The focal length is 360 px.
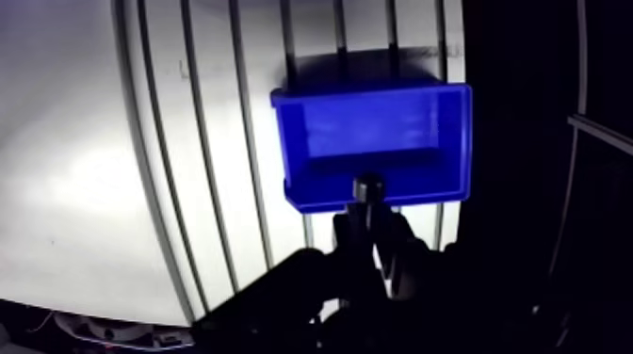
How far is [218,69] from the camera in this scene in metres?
0.34

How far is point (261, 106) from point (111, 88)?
169 mm

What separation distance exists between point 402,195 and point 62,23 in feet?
1.33

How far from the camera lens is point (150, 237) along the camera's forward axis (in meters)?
0.41

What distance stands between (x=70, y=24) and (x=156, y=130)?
16.6 centimetres

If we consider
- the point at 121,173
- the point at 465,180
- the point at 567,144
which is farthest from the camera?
the point at 567,144

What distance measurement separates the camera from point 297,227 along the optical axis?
40.4 cm

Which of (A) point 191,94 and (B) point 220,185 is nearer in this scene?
(A) point 191,94

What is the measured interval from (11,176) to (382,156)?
1.627 ft

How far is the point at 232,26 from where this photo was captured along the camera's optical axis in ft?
1.08

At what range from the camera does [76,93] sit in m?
0.35

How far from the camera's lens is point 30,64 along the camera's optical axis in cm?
33.1

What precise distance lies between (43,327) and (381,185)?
8.822ft

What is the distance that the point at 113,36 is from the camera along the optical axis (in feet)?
1.05

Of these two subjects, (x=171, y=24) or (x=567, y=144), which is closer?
(x=171, y=24)

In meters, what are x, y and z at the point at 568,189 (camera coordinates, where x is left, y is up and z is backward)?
(-1.223, -0.041, -1.336)

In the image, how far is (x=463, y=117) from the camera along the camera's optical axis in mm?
277

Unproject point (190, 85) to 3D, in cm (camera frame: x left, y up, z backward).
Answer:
(11.4, 9.8, -34.9)

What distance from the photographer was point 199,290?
45.3 centimetres

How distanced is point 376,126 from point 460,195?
109 mm

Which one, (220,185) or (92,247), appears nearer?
(220,185)

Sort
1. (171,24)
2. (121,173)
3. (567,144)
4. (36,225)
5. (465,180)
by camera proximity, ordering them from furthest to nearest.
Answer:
(567,144) → (36,225) → (121,173) → (171,24) → (465,180)

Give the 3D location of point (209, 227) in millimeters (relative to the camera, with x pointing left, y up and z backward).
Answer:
(109, -54, -411)
